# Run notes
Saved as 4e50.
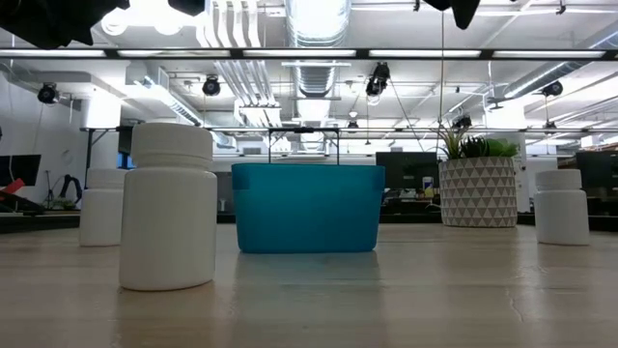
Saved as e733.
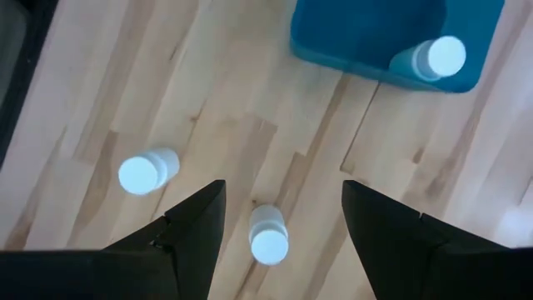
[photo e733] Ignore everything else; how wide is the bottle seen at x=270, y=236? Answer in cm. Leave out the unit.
3.8
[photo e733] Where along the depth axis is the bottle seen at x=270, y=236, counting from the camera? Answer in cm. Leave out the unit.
25.6
